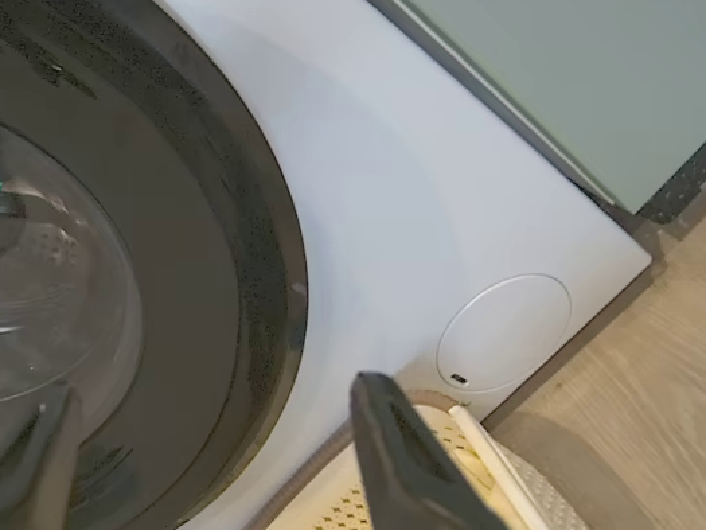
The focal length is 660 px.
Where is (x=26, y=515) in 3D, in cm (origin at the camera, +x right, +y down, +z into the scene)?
(-3.8, 3.0, 7.0)

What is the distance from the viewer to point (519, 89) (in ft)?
1.409

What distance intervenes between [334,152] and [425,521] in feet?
1.104

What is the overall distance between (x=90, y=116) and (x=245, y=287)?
129mm

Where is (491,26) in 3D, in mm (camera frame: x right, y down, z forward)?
(74, -132, 401)

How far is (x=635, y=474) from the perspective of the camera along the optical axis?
0.512 meters

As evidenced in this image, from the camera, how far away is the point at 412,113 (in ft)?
1.336

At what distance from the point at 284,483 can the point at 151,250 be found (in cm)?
26.5

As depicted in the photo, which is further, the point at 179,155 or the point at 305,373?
the point at 305,373

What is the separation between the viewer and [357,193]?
42.0 cm

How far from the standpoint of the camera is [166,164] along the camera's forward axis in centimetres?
32.8

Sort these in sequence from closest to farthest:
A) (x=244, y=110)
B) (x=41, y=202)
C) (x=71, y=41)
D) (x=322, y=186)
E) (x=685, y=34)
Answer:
(x=71, y=41) → (x=244, y=110) → (x=41, y=202) → (x=322, y=186) → (x=685, y=34)

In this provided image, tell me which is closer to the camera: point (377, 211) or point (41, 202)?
point (41, 202)

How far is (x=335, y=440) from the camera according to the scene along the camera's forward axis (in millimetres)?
522

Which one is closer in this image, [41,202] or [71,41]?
[71,41]

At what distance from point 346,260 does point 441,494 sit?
0.365 metres

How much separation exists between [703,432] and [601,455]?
71mm

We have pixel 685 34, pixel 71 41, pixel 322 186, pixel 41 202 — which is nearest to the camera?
pixel 71 41

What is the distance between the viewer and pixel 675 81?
1.557ft

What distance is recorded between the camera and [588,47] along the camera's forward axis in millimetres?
434

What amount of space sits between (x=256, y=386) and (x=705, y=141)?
35.5 centimetres

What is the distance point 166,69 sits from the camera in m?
0.294

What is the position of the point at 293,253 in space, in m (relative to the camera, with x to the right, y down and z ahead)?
(-0.033, -0.006, 0.368)
